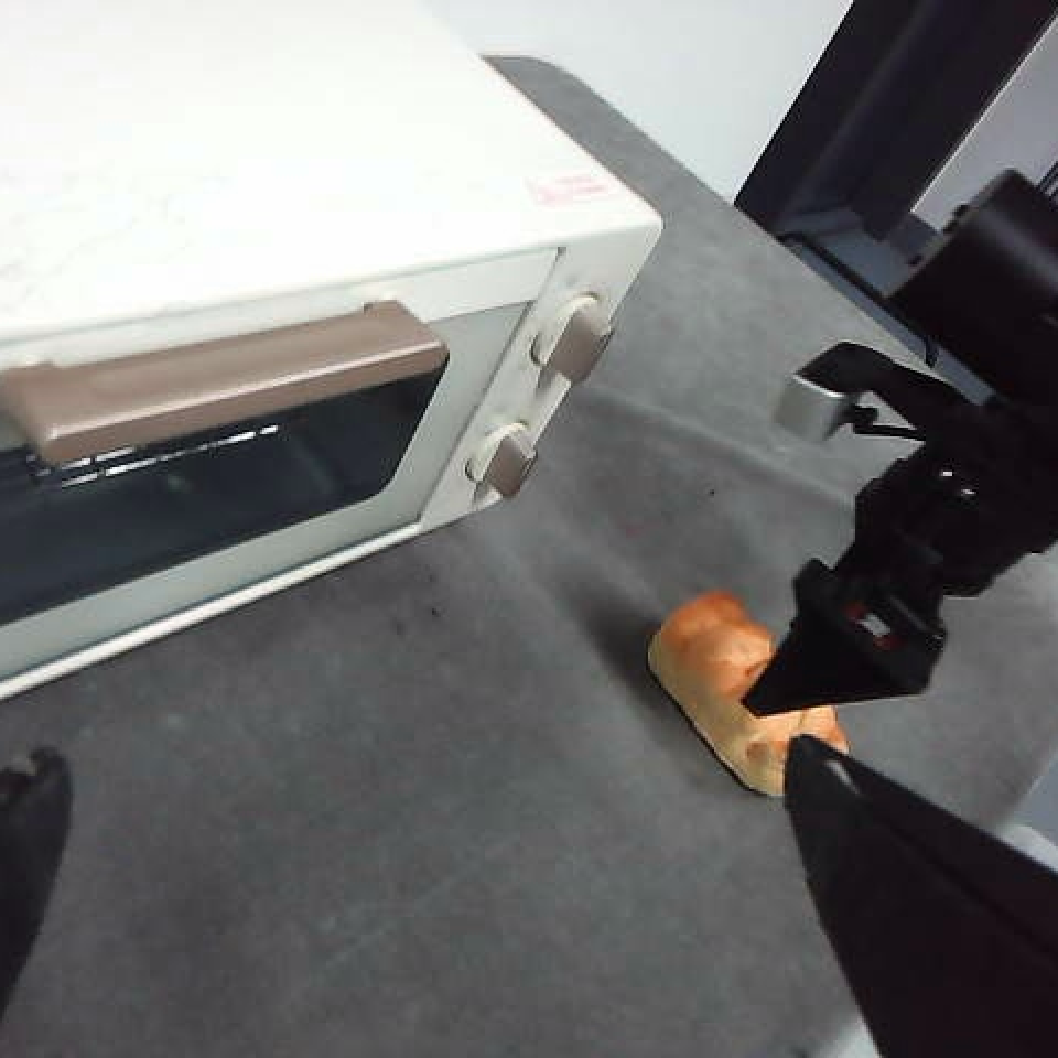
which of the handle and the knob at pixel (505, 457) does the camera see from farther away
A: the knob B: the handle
A: the knob
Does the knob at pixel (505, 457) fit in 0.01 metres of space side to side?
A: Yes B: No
B: No
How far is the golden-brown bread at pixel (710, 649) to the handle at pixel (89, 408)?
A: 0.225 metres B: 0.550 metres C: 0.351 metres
C: 0.351 metres
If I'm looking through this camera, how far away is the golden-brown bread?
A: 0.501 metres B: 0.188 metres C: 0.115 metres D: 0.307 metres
A: 0.501 metres
